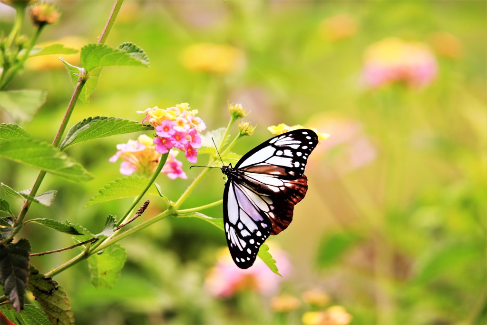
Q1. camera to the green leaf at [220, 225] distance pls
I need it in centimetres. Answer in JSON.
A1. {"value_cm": 38.2}

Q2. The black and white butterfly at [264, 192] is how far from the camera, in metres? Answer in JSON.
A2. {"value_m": 0.394}

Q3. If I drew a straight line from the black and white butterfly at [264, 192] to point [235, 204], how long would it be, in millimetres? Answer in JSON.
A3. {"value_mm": 20}

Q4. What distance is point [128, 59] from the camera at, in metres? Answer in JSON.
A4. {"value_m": 0.337}

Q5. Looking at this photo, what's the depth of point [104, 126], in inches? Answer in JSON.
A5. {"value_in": 13.7}

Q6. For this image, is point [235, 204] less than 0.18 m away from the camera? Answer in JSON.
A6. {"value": false}

